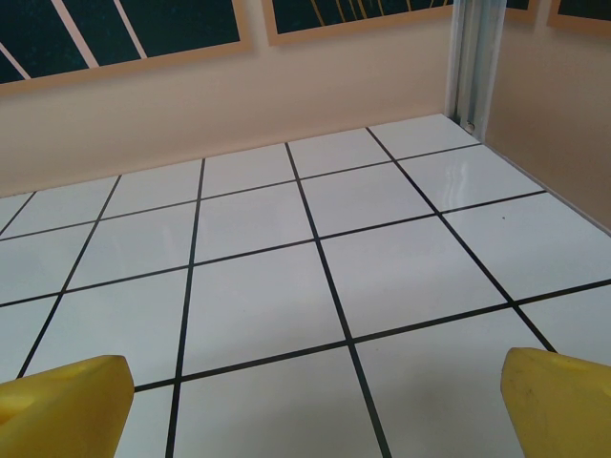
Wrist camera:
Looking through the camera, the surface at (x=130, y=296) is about twenty-seven centimetres away.
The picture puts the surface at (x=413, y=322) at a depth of twenty-two centimetres.
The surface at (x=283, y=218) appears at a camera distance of thirty-three centimetres.
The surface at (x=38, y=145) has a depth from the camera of forty-four centimetres.
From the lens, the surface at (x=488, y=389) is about eighteen centimetres away.
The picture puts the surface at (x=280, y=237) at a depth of thirty-one centimetres.
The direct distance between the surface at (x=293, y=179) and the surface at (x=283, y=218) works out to seven centimetres.
